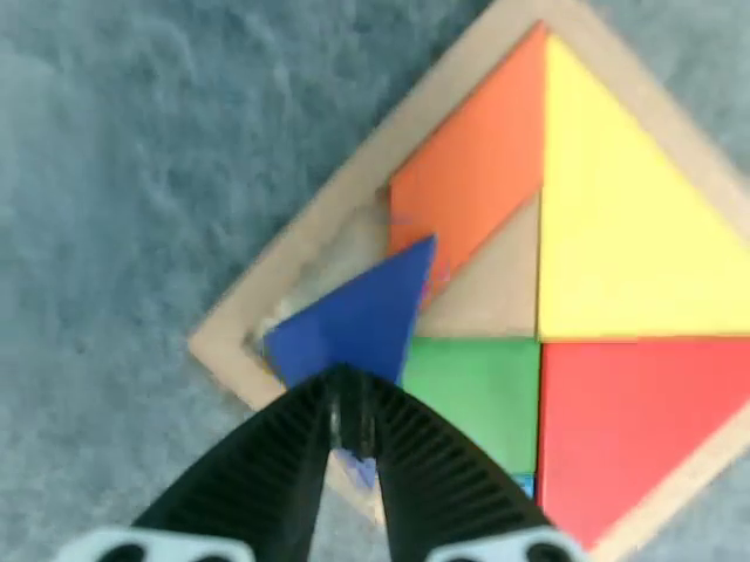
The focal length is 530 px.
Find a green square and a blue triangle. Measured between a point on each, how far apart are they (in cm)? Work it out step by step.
Green square: at (481, 383), depth ≈ 12.7 cm
Blue triangle: at (360, 324), depth ≈ 12.1 cm
Offset across the image ≈ 3.2 cm
Depth offset = 12.7 - 12.1 = 0.6 cm
Total distance = √(offset across the image² + depth offset²) = √(3.2² + 0.6²) = 3.3 cm
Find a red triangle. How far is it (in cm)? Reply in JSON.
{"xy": [628, 409], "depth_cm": 12.9}
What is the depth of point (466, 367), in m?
0.13
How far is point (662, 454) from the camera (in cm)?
13.2
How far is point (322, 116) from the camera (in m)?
0.13
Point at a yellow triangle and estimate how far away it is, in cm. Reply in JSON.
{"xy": [641, 260], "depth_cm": 12.4}
